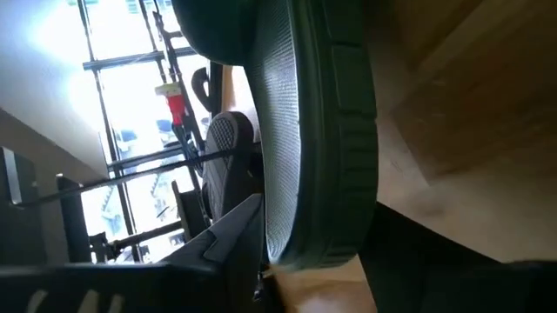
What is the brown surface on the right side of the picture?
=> It is a surface with a wood-like appearance.
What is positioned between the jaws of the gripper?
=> A dark green slide sandal
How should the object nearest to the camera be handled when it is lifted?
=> It should be gripped firmly across its thick edge so that it does not twist or slip.
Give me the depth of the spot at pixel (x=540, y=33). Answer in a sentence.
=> The scene depth at the spot at pixel (x=540, y=33) is 7.7 centimetres.
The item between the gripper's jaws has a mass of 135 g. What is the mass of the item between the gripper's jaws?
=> 135 g
